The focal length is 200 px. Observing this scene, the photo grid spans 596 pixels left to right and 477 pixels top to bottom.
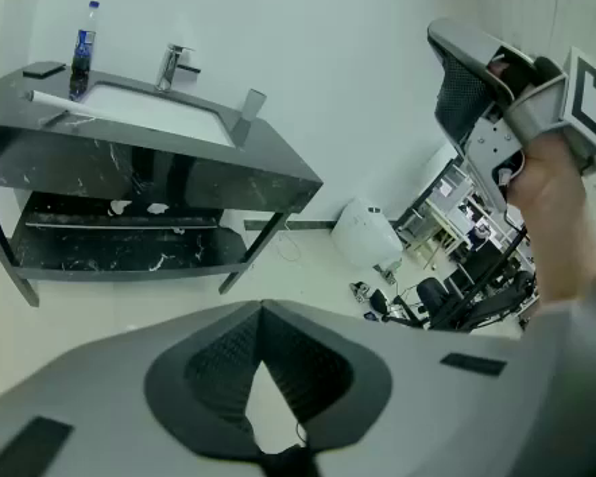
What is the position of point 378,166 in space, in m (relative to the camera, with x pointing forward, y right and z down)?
(2.094, 0.894, -0.755)

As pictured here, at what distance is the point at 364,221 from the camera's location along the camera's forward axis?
6.985 feet

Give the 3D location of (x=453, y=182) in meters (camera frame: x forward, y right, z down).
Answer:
(3.078, 2.716, -0.837)

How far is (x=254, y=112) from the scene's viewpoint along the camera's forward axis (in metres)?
0.837

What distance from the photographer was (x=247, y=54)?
69.5cm

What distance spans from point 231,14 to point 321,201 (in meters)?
1.695

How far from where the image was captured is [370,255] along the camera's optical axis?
7.282ft

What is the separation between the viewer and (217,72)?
694 millimetres

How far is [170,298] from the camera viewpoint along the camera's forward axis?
3.262ft

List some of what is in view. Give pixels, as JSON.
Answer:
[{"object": "brush", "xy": [55, 100]}]

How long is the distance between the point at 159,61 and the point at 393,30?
1.476 metres

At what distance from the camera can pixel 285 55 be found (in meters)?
0.785

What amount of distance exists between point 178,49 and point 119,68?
27.6 centimetres

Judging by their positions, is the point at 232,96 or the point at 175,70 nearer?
the point at 175,70

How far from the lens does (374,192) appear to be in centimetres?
251.7

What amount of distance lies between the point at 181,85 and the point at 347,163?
148.1 cm

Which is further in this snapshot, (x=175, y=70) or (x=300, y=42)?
(x=300, y=42)

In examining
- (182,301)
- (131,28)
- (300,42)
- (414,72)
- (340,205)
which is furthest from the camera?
(340,205)
